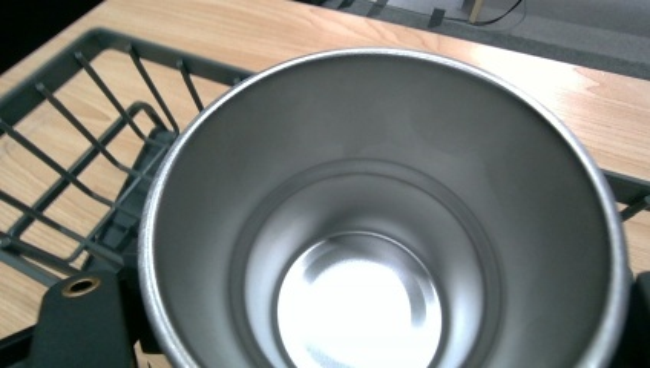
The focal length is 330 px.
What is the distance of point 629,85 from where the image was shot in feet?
0.83

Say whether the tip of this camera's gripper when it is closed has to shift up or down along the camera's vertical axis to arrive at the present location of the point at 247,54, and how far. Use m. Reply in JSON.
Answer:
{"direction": "up", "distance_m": 0.120}

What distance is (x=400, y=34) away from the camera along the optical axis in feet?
0.98

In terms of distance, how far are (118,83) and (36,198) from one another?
0.376ft

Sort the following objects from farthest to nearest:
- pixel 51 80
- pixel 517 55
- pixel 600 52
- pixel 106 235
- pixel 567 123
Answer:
pixel 600 52 > pixel 517 55 > pixel 567 123 > pixel 106 235 > pixel 51 80

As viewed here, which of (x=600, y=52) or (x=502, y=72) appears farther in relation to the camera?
(x=600, y=52)

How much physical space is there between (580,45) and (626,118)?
1.34m

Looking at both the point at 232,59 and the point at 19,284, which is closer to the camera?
the point at 19,284

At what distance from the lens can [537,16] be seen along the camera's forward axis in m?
1.34

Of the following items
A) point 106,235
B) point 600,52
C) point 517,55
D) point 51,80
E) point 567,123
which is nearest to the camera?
point 51,80

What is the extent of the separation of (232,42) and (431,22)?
1.28m

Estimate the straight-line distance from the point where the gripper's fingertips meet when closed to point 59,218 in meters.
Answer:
0.21

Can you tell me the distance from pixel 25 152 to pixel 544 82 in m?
0.40

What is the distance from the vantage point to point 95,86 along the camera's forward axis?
0.915 feet

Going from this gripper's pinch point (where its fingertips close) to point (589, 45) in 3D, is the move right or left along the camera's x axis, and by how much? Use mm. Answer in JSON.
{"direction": "right", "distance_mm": 987}

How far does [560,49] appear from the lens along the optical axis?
1.24 meters

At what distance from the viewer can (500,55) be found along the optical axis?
0.28m

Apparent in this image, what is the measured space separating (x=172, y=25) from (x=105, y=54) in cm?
6.7

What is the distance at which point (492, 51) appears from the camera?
11.08 inches

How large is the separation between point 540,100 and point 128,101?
323 mm

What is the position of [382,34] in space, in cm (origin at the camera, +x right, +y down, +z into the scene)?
(5.2, -13.5, 30.0)

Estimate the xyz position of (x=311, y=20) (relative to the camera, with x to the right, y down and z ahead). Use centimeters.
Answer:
(-1.2, -15.5, 31.6)

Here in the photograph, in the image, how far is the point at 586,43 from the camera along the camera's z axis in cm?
124.7

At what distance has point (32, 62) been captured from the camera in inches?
11.71

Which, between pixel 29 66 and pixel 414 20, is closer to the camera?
pixel 29 66

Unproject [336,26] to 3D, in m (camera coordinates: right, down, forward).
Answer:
(0.011, -0.146, 0.309)

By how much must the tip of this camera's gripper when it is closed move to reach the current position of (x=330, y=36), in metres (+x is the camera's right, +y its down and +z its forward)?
(-0.003, -0.140, 0.189)
